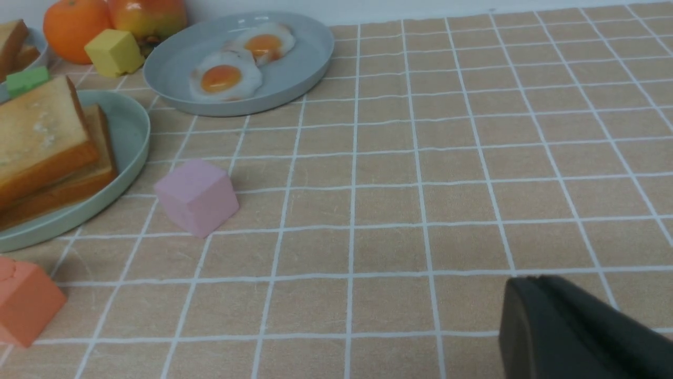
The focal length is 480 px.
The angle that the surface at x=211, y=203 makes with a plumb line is 0°.
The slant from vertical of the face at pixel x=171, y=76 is 77°.
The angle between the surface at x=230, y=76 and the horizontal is 16°.
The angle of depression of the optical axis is 42°.
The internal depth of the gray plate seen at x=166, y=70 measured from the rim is 0.019 m.
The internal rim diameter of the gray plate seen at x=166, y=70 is 0.163 m.
